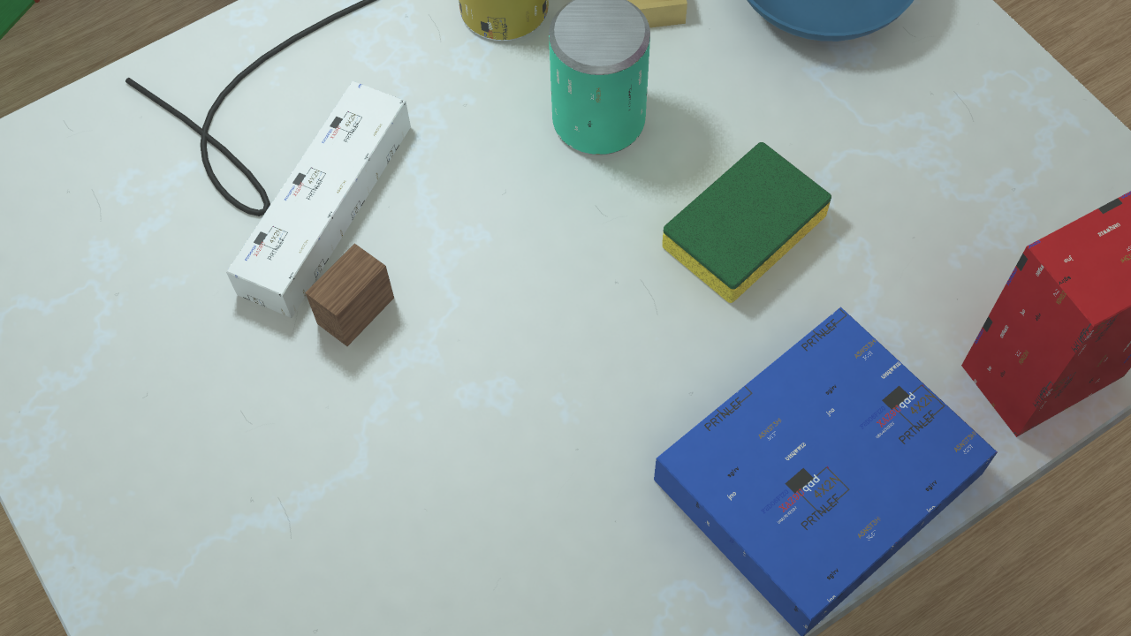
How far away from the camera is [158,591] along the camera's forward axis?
3.049 feet

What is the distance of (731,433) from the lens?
93.0cm

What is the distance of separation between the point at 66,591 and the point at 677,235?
1.614 ft

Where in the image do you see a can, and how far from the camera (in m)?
[599,74], 0.992 m

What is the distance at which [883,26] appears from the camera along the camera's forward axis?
1.10 meters

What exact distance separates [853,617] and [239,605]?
1.05 meters

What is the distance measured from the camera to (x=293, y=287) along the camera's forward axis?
100.5 centimetres

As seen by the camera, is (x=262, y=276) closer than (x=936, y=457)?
No

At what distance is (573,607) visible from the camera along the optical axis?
3.017 ft

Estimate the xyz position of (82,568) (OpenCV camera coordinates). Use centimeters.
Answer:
(-32.7, 17.0, 93.8)

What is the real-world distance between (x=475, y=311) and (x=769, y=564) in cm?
28.9

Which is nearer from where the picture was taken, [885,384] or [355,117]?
[885,384]

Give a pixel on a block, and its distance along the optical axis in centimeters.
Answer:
(350, 294), 97.7 centimeters

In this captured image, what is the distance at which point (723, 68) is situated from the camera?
44.23 inches

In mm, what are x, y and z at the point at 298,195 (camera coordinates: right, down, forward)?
(-199, -91, 1031)

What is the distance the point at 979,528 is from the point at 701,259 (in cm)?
98.3

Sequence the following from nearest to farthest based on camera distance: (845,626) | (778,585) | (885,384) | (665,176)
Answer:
(778,585)
(885,384)
(665,176)
(845,626)

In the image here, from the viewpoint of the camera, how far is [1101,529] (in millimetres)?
1821

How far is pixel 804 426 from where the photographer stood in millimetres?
932
